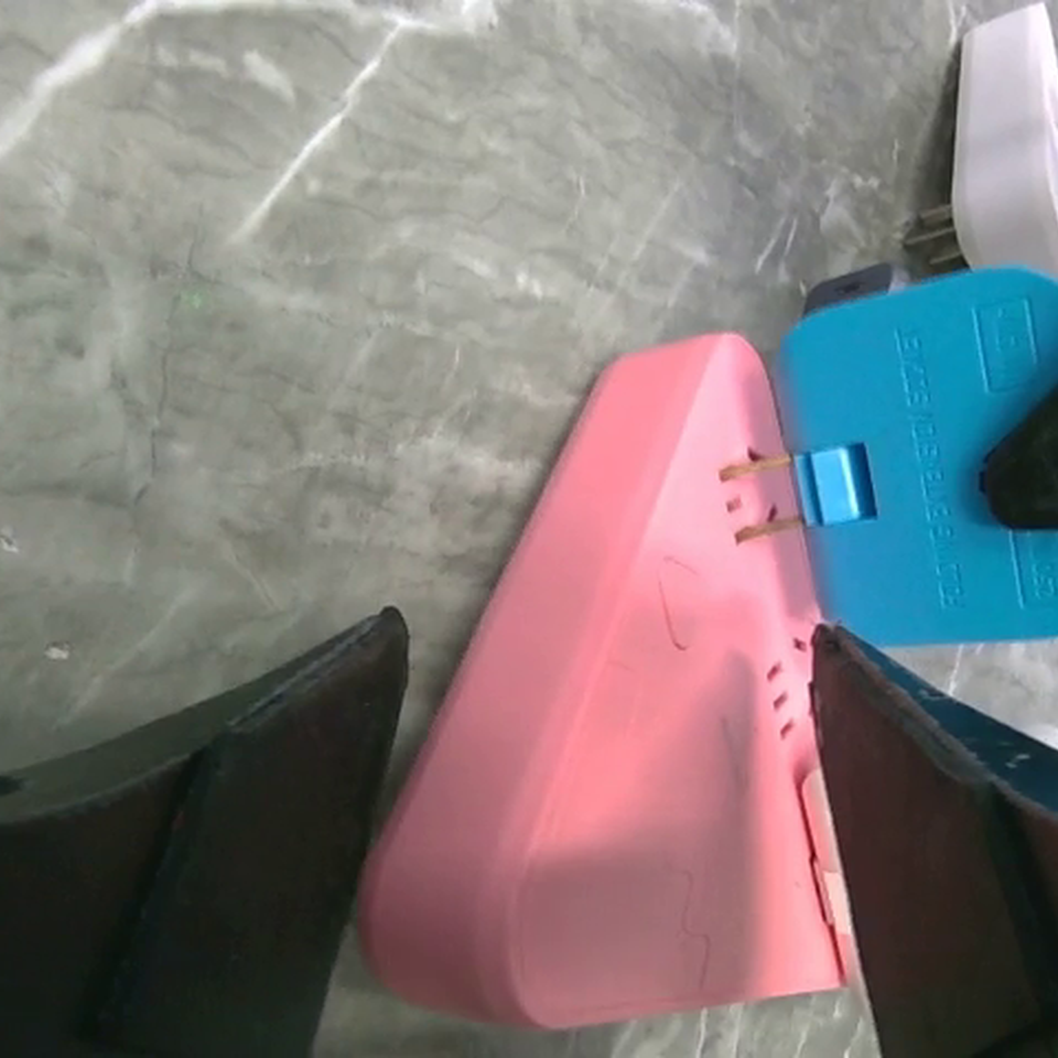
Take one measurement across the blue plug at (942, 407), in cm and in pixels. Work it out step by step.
Actual size ≈ 6.4 cm
Opposite edges: (925, 281), (975, 641)
Apparent size = √((975 - 925)² + (641 - 281)²) = 363 px
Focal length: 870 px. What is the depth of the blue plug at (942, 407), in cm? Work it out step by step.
Depth = focal length · actual size / apparent size = 870 · 6.4 / 363 = 15.3 cm
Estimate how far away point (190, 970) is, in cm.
8.1
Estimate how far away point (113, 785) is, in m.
0.075
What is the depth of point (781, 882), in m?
0.160
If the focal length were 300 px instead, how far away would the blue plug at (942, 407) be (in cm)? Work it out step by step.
Depth = focal length · actual size / apparent size = 300 · 6.4 / 363 = 5.3 cm
